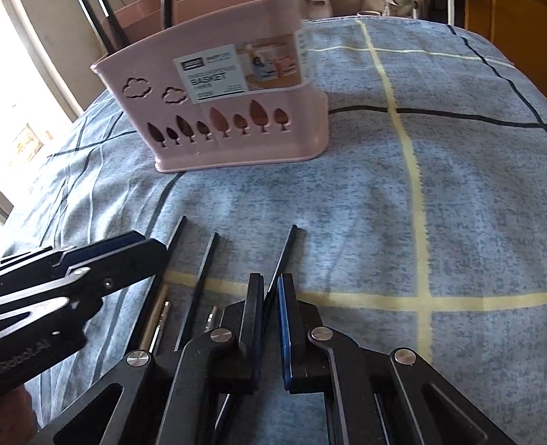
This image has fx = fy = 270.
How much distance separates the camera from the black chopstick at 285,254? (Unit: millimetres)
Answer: 139 millimetres.
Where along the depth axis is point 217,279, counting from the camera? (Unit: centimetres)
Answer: 14.1 centimetres.
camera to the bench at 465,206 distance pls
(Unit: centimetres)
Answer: 12.3 centimetres.
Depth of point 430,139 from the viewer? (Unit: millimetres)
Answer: 157 millimetres.
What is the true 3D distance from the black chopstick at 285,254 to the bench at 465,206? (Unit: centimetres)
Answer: 10.7 centimetres.
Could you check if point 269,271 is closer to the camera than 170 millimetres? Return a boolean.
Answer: True
